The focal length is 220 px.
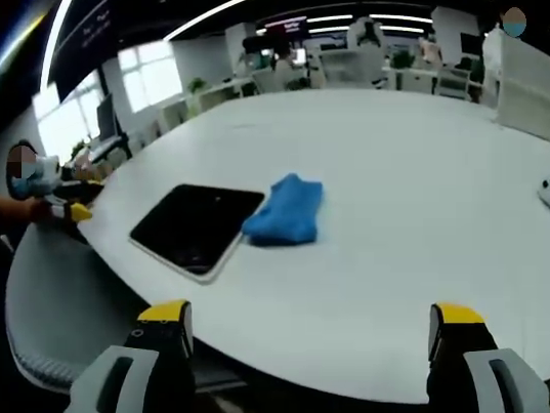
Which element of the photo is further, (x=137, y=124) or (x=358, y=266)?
(x=137, y=124)

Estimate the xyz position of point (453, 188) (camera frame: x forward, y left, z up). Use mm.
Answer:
(251, -274, 30)

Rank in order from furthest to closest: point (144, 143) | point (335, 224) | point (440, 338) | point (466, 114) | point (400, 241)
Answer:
1. point (144, 143)
2. point (466, 114)
3. point (335, 224)
4. point (400, 241)
5. point (440, 338)

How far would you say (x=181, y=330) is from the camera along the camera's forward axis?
7.8cm

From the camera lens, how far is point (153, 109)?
4029mm

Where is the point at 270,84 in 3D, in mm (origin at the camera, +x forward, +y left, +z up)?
(2114, 76, 1341)

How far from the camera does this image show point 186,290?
224mm

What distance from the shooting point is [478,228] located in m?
0.183

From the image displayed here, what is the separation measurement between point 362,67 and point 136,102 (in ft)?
14.955

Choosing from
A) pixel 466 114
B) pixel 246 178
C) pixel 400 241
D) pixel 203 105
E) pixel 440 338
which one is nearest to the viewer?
pixel 440 338

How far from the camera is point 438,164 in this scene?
0.306m

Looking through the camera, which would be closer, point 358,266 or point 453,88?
point 358,266

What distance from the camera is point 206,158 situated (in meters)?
0.531

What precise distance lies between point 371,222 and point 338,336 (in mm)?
143

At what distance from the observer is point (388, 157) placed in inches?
13.93

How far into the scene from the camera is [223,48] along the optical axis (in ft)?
16.671

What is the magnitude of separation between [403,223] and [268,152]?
0.327 metres

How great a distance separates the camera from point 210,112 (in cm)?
115.8

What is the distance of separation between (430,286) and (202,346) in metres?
0.230

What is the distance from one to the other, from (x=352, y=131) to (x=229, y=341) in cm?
49.4

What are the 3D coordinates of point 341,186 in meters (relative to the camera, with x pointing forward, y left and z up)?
(0.315, -0.100, 0.031)

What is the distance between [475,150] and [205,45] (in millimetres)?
6628

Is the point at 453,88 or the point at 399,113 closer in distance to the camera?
the point at 399,113
